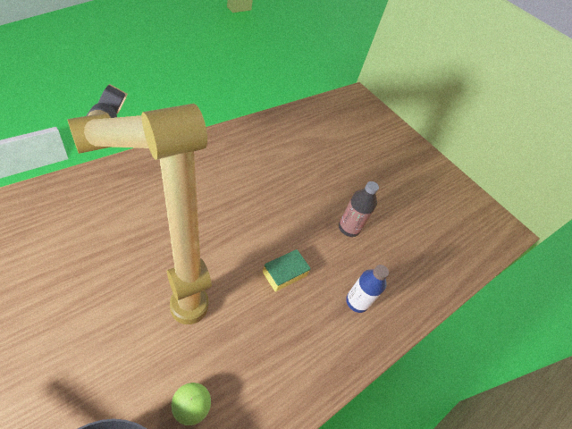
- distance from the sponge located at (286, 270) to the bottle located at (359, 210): 23.6 cm
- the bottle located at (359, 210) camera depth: 94.9 cm
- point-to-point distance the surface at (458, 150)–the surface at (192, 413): 111.4 cm
